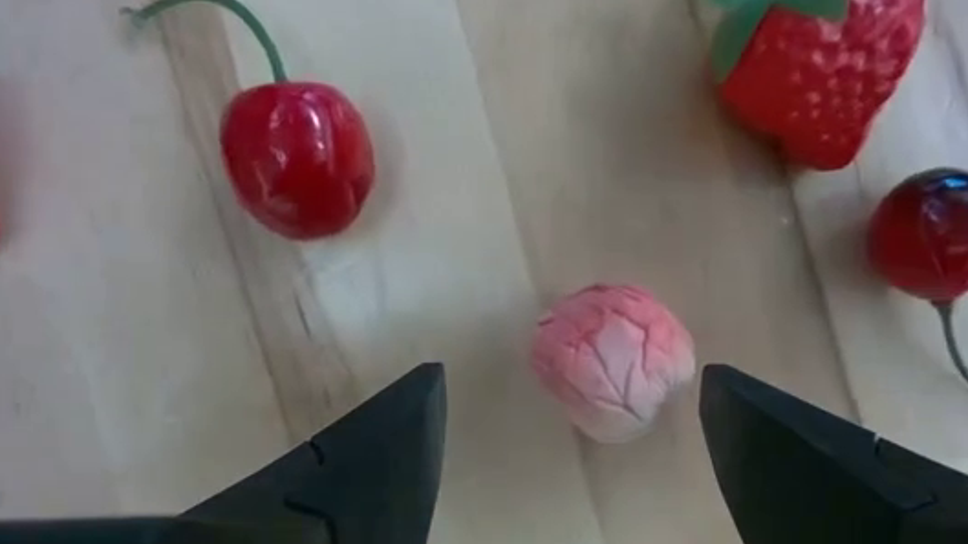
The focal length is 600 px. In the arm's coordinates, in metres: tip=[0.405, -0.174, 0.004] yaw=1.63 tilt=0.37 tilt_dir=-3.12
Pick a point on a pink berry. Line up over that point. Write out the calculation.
Pink berry: pixel (613, 358)
Where the gripper would land: (590, 390)
Gap right in the image: about 0.002 m
Gap up in the image: about 0.008 m
Image right, in the arm's axes = (cos(yaw), sin(yaw)) = (cos(1.63), sin(1.63)) = (-0.059, 0.998)
Image up, in the arm's axes = (-sin(yaw), cos(yaw)) = (-0.998, -0.059)
Move = gap right * image right + gap up * image up = 0.002 * (-0.059, 0.998) + 0.008 * (-0.998, -0.059) = (-0.008, 0.002) m
Goal = tip + move = (0.405, -0.174) + (-0.008, 0.002) = (0.397, -0.172) m
Distance to move = sqrt((-0.008)^2 + 0.002^2) = 0.008 m
Lined up already (within 0.02 m)? 0.008 < 0.02, so yes
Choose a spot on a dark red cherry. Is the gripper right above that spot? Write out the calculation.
Dark red cherry: pixel (948, 231)
Where the gripper would land: (590, 390)
Gap right in the image: about 0.061 m
Gap up in the image: about 0.028 m
Image right, in the arm's axes = (cos(yaw), sin(yaw)) = (cos(1.63), sin(1.63)) = (-0.059, 0.998)
Image up, in the arm's axes = (-sin(yaw), cos(yaw)) = (-0.998, -0.059)
Move = gap right * image right + gap up * image up = 0.061 * (-0.059, 0.998) + 0.028 * (-0.998, -0.059) = (-0.032, 0.059) m
Goal = tip + move = (0.405, -0.174) + (-0.032, 0.059) = (0.373, -0.115) m
Distance to move = sqrt((-0.032)^2 + 0.059^2) = 0.067 m
Lined up (within 0.02 m)? 0.067 >= 0.02, so no
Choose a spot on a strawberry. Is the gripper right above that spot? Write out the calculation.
Strawberry: pixel (820, 52)
Where the gripper would land: (590, 390)
Gap right in the image: about 0.032 m
Gap up in the image: about 0.054 m
Image right, in the arm's axes = (cos(yaw), sin(yaw)) = (cos(1.63), sin(1.63)) = (-0.059, 0.998)
Image up, in the arm's axes = (-sin(yaw), cos(yaw)) = (-0.998, -0.059)
Move = gap right * image right + gap up * image up = 0.032 * (-0.059, 0.998) + 0.054 * (-0.998, -0.059) = (-0.056, 0.029) m
Goal = tip + move = (0.405, -0.174) + (-0.056, 0.029) = (0.349, -0.145) m
Distance to move = sqrt((-0.056)^2 + 0.029^2) = 0.063 m
Lined up (within 0.02 m)? 0.063 >= 0.02, so no
